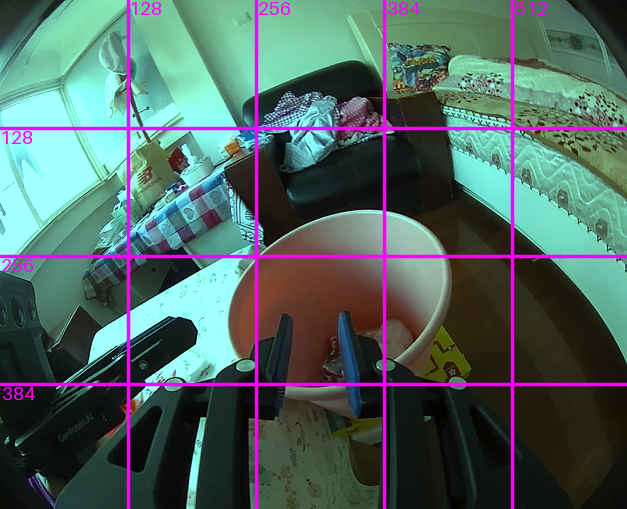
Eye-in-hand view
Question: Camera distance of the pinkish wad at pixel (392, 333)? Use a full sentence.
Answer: From the viewpoint of this photo, the pinkish wad at pixel (392, 333) is 34.8 centimeters away.

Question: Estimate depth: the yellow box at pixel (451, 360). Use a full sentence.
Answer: From where the picture was taken, the yellow box at pixel (451, 360) is about 31.5 centimeters away.

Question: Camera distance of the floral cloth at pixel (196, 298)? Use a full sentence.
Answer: In camera coordinates, the floral cloth at pixel (196, 298) has a depth of 35.8 centimeters.

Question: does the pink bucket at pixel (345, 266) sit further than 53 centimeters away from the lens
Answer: no

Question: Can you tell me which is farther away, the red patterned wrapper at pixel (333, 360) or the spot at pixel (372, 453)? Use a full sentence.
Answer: As for the red patterned wrapper at pixel (333, 360) and the spot at pixel (372, 453), the farther away is the spot at pixel (372, 453).

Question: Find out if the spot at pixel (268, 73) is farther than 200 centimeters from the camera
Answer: no

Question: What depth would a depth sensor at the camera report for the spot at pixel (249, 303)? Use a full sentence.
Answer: The distance between the lens and the spot at pixel (249, 303) is 26.6 centimeters.

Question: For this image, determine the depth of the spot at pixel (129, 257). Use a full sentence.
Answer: Relative to the camera, the spot at pixel (129, 257) sits at a depth of 102.8 centimeters.

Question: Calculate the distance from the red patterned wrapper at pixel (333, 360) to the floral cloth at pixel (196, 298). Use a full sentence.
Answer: The distance of the red patterned wrapper at pixel (333, 360) from the floral cloth at pixel (196, 298) is about 23.8 centimeters.

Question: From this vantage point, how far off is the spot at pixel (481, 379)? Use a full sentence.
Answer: The distance between the lens and the spot at pixel (481, 379) is 45.8 centimeters.

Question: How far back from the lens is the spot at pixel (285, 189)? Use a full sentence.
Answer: The estimated depth of the spot at pixel (285, 189) from the camera is 91.8 centimeters.

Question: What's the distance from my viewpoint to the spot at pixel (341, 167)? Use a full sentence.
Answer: By my estimate, the spot at pixel (341, 167) is 89.9 centimeters from the camera.

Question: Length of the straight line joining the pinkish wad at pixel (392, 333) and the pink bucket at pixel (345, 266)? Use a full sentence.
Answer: The distance from the pinkish wad at pixel (392, 333) to the pink bucket at pixel (345, 266) is 13.3 centimeters.

